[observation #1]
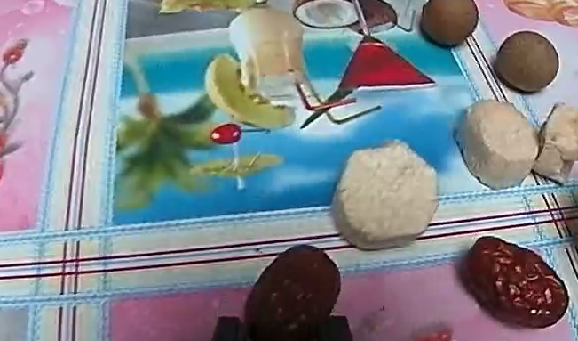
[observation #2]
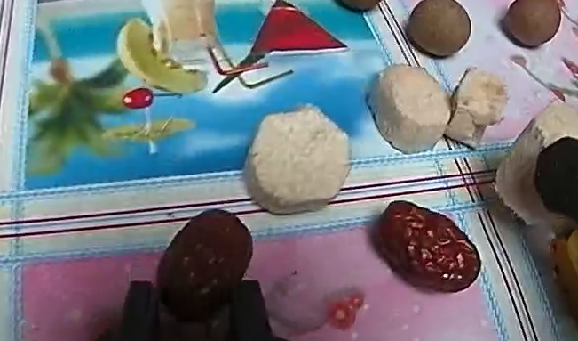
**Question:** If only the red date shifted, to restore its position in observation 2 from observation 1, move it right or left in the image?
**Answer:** Left.

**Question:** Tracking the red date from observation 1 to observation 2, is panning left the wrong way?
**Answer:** No.

